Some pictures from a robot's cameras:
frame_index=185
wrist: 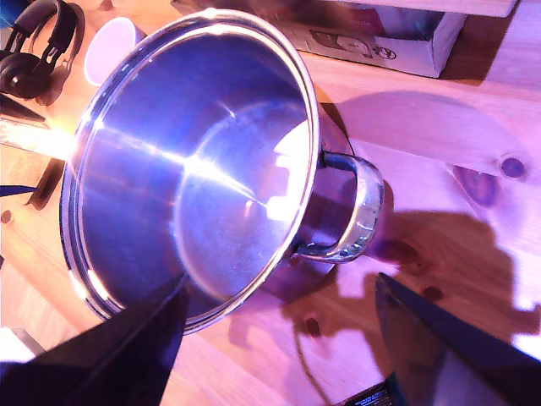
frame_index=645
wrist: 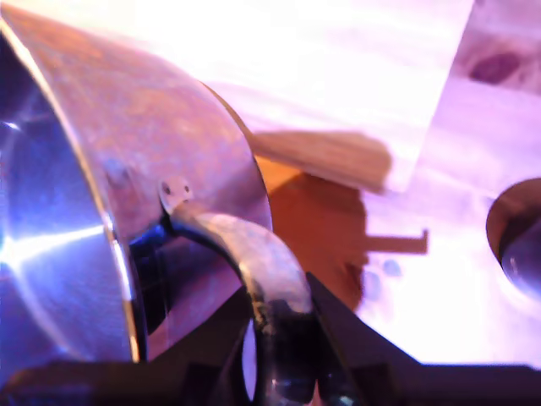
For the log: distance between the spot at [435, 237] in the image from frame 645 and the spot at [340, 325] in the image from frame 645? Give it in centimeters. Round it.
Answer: Around 27 cm
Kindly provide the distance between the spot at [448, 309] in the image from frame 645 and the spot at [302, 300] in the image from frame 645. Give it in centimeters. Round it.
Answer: Around 27 cm
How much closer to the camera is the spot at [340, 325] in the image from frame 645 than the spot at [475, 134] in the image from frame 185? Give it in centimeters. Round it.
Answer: 21 cm
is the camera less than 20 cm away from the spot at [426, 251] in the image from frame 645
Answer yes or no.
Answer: No
